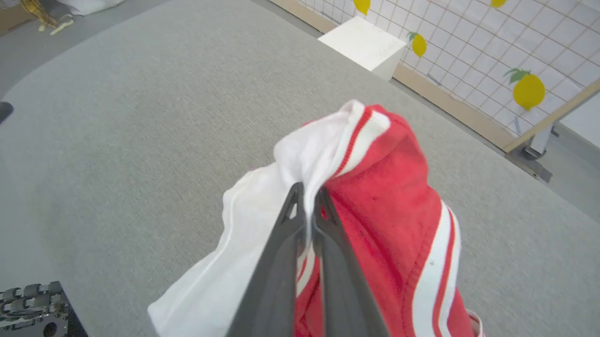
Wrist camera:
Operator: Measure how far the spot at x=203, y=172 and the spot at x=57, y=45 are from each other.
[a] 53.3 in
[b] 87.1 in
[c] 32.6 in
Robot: [a] 53.3 in
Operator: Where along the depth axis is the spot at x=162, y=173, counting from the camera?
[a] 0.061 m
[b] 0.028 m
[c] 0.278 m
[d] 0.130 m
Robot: [c] 0.278 m
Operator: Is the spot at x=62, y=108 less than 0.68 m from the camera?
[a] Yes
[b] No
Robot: [a] Yes
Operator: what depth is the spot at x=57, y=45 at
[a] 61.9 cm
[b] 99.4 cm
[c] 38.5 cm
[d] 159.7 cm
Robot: [b] 99.4 cm
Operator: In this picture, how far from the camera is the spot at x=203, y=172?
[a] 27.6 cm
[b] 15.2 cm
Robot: [a] 27.6 cm
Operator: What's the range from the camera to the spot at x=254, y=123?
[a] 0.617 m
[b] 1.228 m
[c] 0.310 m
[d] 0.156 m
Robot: [c] 0.310 m
